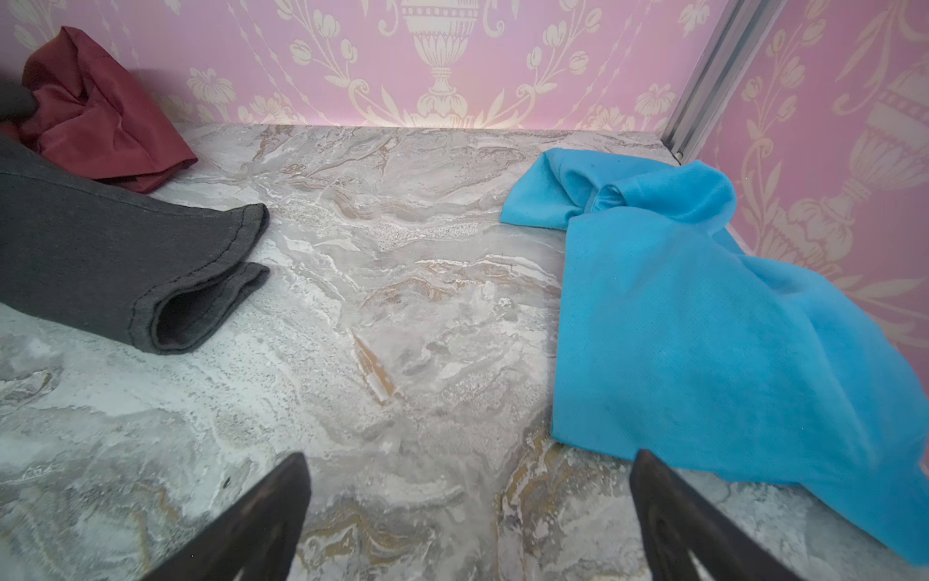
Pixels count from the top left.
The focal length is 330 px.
**How big is the sideways gap from the hand to the dark grey cloth near column 124, row 265, and which way, in cm?**
Left by 24.4 cm.

**What distance is the maroon cloth near column 98, row 128 from the camera at, in cm?**
30.6 cm.

**From the tips of the fingers, how far forward along the approach axis is the dark grey cloth near column 124, row 265, in cm?**
15.5 cm.

**teleop check: sideways distance from claw to the maroon cloth near column 98, row 128, in cm?**
Left by 34.3 cm.

**wrist view, how much up or down to line the jaws with the maroon cloth near column 98, row 128, in cm?**
Up by 7.1 cm.

